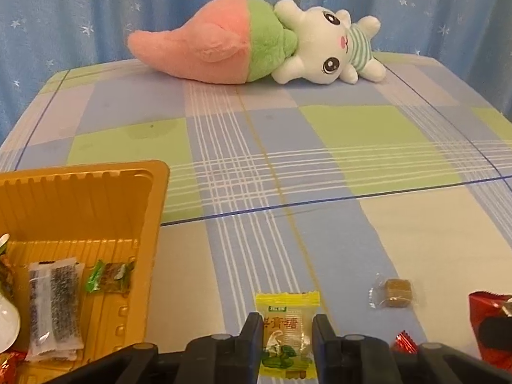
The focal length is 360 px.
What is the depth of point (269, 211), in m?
0.324
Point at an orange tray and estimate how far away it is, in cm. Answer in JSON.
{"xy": [92, 213], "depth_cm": 26.6}
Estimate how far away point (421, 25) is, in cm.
65.8
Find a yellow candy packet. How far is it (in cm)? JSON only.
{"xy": [288, 312], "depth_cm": 15.6}
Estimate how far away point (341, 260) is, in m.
0.296
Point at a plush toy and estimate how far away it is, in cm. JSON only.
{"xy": [235, 38], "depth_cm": 39.3}
